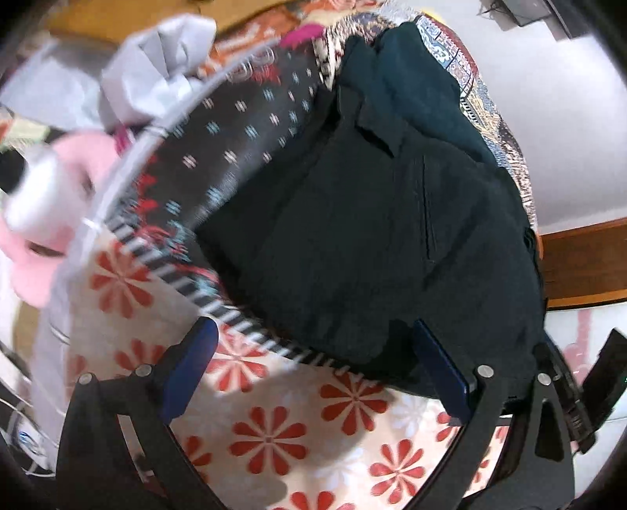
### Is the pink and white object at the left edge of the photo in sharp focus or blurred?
It is blurred.

### If I drew a straight line from the point at (178, 297) to the point at (233, 226), how long would it be (inches)? Just the number.
1.7

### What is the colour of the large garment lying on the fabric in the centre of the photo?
Black

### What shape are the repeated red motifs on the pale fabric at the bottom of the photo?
Flower-shaped, with radiating petals

### Say the depth of the floral sheet at (274, 432). Use inches. Just the number.
3.6

### Between the point at (259, 101) and the point at (305, 168), what's the distance (inches)? Just the number.
2.2

### Compute the norm of the vector from the point at (358, 380) to the floral sheet at (274, 432). Use inches. Just the number.
1.9

